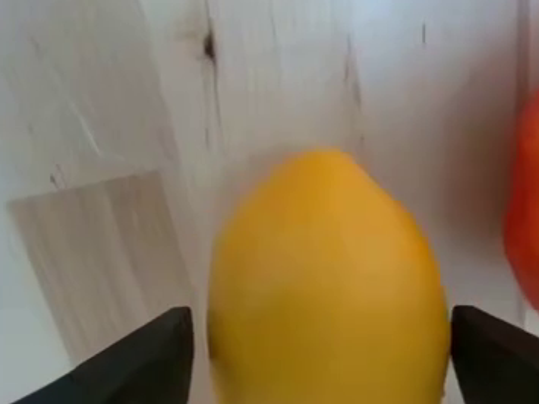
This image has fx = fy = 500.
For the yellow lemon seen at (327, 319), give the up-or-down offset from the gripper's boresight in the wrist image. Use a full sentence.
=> Aligning the fingers with the yellow lemon seen at (327, 319), as seen in the wrist camera, takes a vertical move of 0.012 metres up.
